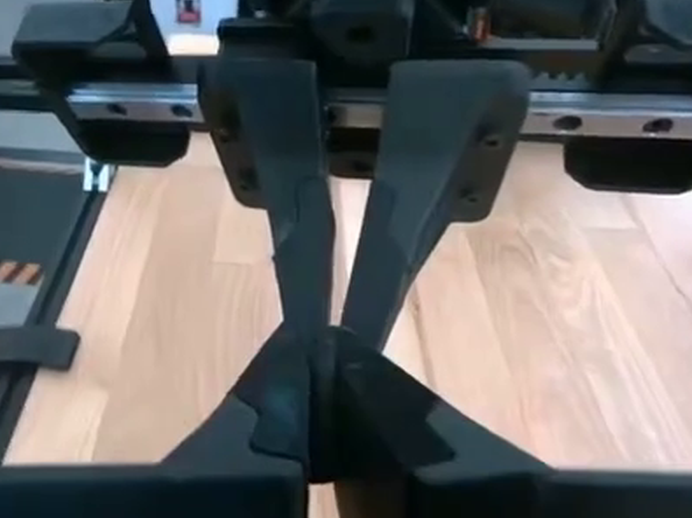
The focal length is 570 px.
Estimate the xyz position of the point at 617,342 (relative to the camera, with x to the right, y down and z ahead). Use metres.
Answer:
(0.170, 0.053, 0.389)

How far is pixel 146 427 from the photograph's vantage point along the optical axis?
0.294 m

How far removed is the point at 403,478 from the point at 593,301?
0.384 meters

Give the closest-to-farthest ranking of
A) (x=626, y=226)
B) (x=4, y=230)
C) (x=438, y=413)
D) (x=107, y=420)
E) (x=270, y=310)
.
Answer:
(x=438, y=413), (x=107, y=420), (x=270, y=310), (x=626, y=226), (x=4, y=230)

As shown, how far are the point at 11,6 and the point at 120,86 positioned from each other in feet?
9.714

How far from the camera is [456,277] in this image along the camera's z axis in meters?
0.410

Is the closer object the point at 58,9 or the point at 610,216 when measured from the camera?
the point at 58,9

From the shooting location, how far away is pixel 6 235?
1.403m

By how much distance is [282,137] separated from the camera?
12.8cm

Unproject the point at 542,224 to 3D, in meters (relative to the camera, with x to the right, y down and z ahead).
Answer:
(0.150, -0.027, 0.465)

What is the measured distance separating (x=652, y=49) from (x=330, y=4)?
0.224 ft

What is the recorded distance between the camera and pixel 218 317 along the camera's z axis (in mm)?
353

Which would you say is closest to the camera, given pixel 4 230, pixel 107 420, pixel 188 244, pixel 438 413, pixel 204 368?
pixel 438 413

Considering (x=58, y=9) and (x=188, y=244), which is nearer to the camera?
(x=58, y=9)

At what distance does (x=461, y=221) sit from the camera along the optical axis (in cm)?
16.0

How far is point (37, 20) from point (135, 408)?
222 millimetres

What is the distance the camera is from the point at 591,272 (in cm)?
43.3

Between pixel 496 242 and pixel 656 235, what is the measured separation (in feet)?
0.431

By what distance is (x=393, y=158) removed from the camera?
0.125 m

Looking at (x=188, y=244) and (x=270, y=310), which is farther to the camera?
(x=188, y=244)

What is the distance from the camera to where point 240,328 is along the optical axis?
351 mm

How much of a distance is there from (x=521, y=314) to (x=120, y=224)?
0.286 m

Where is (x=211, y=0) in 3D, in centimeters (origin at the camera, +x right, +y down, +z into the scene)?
(-49.8, -95.4, 203.2)
